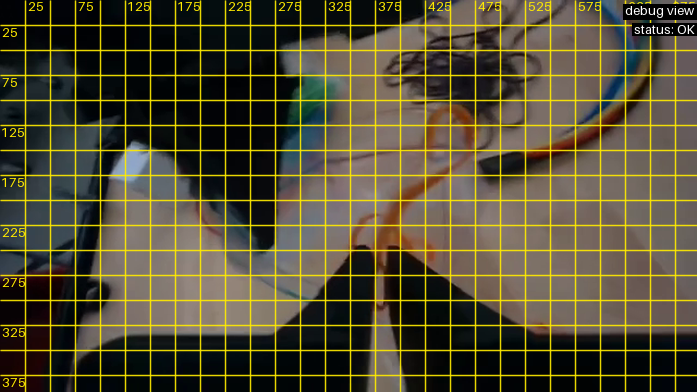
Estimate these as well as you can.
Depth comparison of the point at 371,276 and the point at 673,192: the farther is the point at 673,192.
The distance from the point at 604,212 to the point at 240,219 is 24 centimeters.
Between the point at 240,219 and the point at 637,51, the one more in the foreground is the point at 240,219.
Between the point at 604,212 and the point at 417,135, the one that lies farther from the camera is the point at 417,135.
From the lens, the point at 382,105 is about 38 centimeters away.
